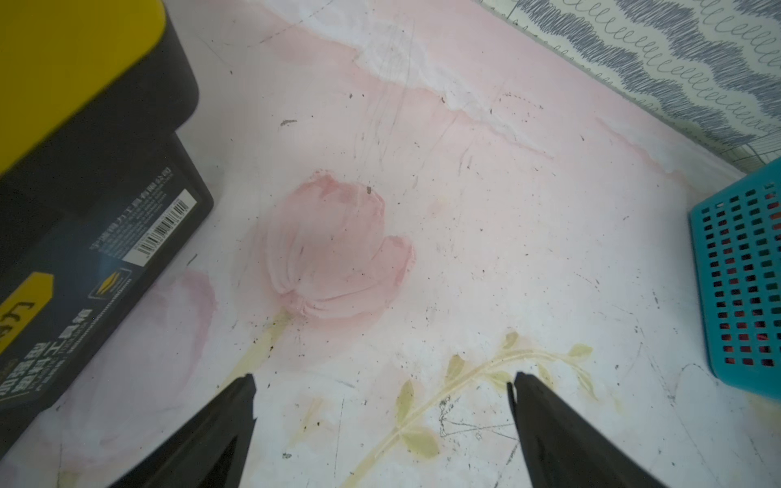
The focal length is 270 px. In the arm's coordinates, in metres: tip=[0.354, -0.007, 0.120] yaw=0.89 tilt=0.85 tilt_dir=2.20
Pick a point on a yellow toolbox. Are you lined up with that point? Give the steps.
Yellow toolbox: pixel (64, 84)
Spot straight below the gripper: (343, 368)
Error right in the image: about -0.089 m
Error up in the image: about 0.070 m
Image right, in the arm's axes = (cos(yaw), sin(yaw)) = (cos(0.89), sin(0.89)) = (0.629, 0.777)
Image up, in the arm's axes = (-sin(yaw), cos(yaw)) = (-0.777, 0.629)
Move = error right * image right + error up * image up = -0.089 * (0.629, 0.777) + 0.070 * (-0.777, 0.629) = (-0.110, -0.025) m
Target = tip + move = (0.354, -0.007) + (-0.110, -0.025) = (0.244, -0.032) m
Distance to move = sqrt((-0.110)^2 + (-0.025)^2) = 0.113 m
Lined up (within 0.02 m)? 0.113 >= 0.02, so no
